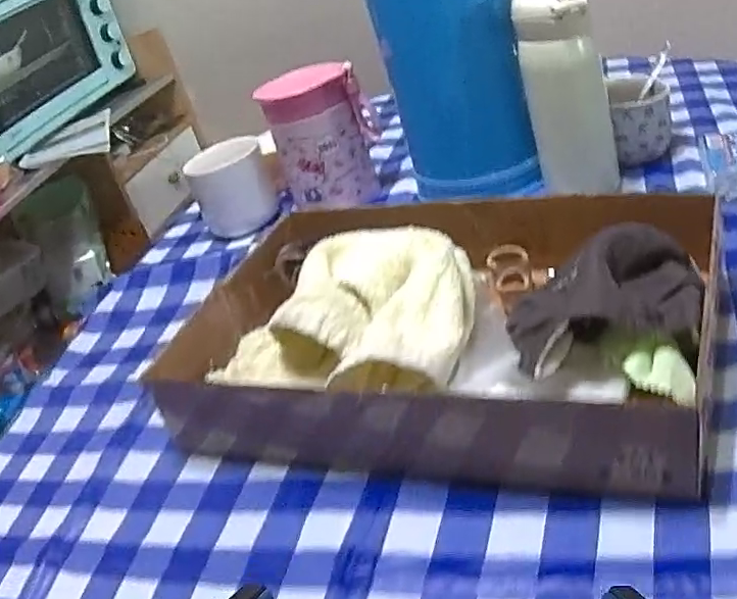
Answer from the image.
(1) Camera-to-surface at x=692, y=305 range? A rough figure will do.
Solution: 390 mm
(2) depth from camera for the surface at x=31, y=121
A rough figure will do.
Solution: 1264 mm
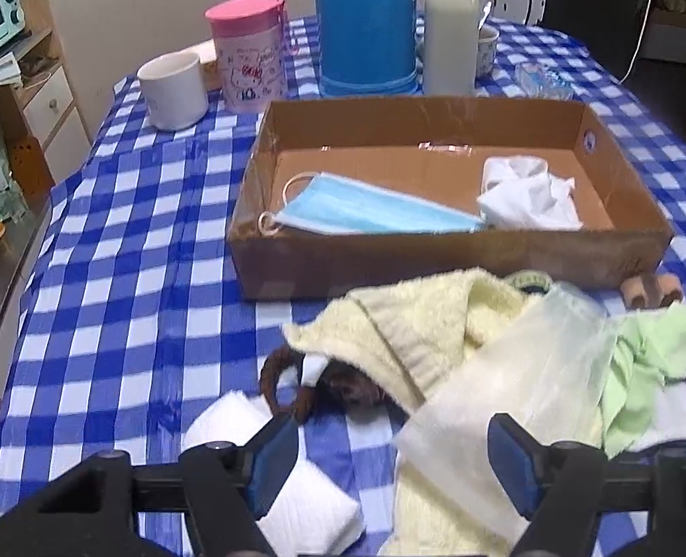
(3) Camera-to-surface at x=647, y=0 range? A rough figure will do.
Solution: 876 mm
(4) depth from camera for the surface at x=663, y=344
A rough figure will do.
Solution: 297 mm
